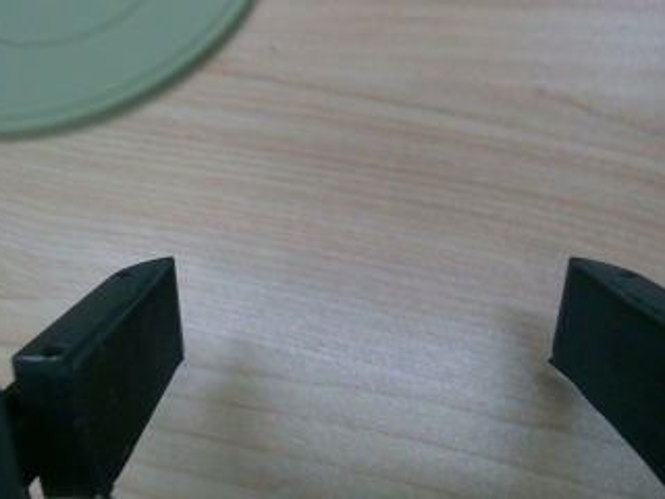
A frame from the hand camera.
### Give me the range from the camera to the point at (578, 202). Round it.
12 cm

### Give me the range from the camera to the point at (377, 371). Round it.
11 cm

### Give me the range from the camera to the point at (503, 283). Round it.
12 cm

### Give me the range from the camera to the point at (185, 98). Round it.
15 cm

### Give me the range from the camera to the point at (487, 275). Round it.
12 cm

